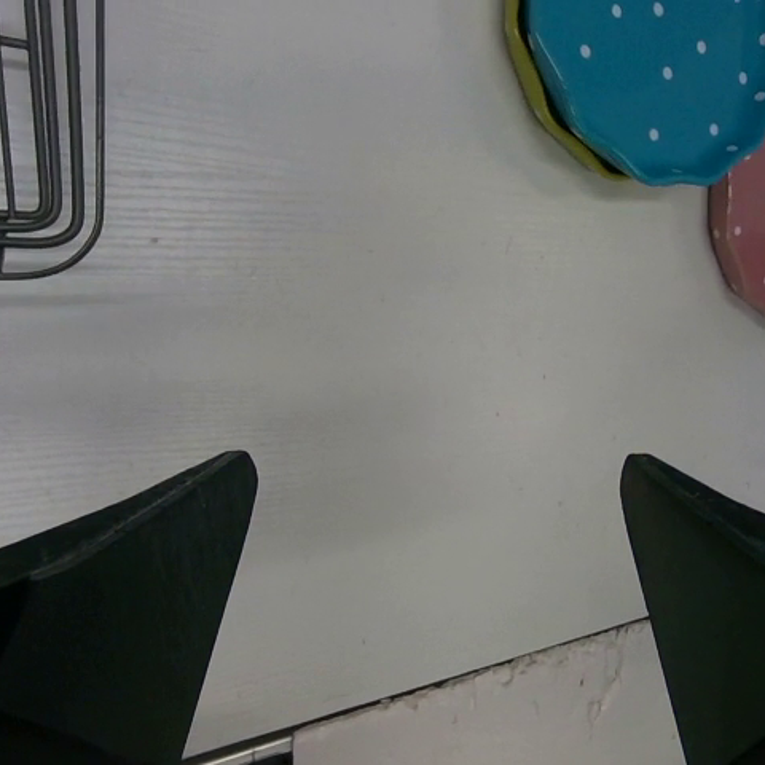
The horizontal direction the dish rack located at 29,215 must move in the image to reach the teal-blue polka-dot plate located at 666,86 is right.
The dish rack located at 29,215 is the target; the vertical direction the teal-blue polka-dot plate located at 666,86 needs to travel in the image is down.
